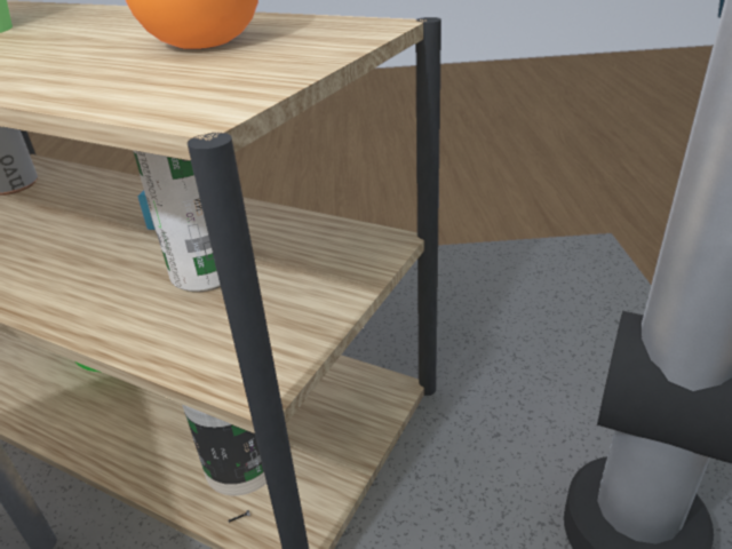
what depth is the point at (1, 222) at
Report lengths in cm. The point at (1, 222) sits 56.1 centimeters from the camera.
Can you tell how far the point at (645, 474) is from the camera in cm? The z-distance from the camera to the point at (645, 474) is 38.4 centimeters.
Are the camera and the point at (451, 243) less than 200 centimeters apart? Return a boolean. False
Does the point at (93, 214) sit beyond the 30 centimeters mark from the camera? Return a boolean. True
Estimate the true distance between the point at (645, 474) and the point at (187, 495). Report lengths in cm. distance from the point at (645, 474) to the point at (187, 495) is roughly 35.2 centimeters
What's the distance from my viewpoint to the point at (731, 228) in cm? The point at (731, 228) lies at roughly 28.1 centimeters from the camera.
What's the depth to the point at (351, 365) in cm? In camera coordinates, the point at (351, 365) has a depth of 61.8 centimeters.
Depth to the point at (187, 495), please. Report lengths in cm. In camera coordinates, the point at (187, 495) has a depth of 49.8 centimeters.
